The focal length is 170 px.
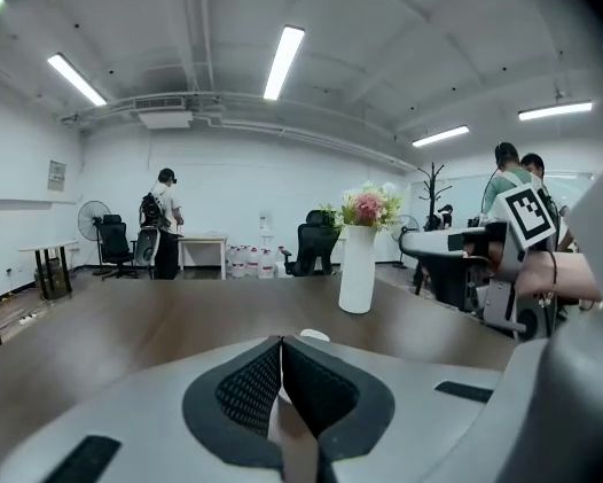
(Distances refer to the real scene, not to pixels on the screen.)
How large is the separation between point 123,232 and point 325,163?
410.9 cm

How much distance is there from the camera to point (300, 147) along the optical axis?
11.350 ft

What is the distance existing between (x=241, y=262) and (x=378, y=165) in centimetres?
409.4

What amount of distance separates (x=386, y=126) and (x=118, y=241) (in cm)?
609.4

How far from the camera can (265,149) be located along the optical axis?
3198 mm

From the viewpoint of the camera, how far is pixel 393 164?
160.35 inches

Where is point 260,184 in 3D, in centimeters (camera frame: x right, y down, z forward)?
(-76.8, -112.1, 321.4)

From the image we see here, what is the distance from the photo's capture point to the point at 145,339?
9.23 inches

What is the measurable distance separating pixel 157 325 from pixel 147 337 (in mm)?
51

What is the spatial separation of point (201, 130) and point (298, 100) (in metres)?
2.048

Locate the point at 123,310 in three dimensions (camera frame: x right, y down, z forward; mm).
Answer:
(-470, 181, 299)

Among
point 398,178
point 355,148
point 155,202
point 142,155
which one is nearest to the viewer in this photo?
point 155,202

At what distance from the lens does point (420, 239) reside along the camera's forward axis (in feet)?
0.604

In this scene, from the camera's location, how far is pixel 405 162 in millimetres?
3916

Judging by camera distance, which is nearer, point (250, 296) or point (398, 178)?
point (250, 296)

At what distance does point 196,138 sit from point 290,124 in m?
1.891

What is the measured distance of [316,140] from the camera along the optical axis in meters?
3.195

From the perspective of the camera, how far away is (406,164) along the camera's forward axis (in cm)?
391.4

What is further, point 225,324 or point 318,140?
point 318,140

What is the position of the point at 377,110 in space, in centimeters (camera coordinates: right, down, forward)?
(174.3, -287.4, 326.0)

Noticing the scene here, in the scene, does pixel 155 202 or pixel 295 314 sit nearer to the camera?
pixel 295 314

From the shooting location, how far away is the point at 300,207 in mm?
3526

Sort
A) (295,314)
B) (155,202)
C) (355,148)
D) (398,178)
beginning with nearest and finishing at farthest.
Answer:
(295,314) → (155,202) → (355,148) → (398,178)
